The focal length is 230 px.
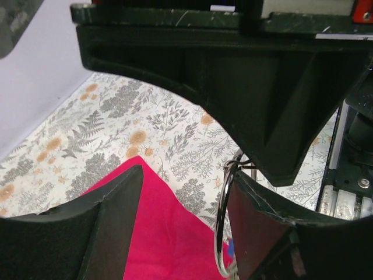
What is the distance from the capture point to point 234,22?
0.067 m

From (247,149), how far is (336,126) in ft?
1.268

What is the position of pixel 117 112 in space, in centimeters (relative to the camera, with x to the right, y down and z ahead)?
(-18.3, -8.0, 58.7)

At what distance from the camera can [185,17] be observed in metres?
0.064

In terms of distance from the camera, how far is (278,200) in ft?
0.292

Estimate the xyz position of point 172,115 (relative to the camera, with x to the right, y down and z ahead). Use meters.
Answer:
(-0.036, -0.063, 0.527)

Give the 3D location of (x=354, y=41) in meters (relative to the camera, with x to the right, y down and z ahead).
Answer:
(0.057, -0.035, 0.077)

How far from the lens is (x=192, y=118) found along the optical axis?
1.663 ft

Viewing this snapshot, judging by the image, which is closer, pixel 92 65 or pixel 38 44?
pixel 92 65

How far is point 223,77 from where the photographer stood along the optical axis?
86 millimetres

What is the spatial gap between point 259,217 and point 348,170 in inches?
13.56

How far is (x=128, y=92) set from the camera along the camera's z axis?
0.628m

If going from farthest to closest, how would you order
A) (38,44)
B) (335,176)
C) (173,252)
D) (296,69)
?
(38,44) > (335,176) > (173,252) > (296,69)

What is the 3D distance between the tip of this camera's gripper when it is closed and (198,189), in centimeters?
25.6

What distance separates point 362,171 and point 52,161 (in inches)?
24.29

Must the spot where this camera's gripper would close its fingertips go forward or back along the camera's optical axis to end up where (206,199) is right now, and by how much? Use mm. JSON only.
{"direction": "forward", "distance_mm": 232}

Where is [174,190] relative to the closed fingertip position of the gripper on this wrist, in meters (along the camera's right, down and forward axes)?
(-0.021, 0.066, 0.258)

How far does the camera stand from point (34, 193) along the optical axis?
1.587ft

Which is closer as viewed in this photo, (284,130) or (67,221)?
(67,221)

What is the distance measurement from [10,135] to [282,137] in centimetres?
73.2

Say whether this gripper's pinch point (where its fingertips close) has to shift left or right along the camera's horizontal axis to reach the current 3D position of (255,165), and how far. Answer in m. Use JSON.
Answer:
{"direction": "right", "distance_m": 0.039}

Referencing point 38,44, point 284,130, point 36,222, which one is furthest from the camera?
point 38,44

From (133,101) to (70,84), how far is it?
27.4 centimetres

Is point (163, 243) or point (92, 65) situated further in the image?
point (163, 243)

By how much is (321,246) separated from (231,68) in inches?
2.51

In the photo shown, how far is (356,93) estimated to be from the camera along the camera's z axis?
29.1 centimetres

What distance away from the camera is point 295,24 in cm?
6.3
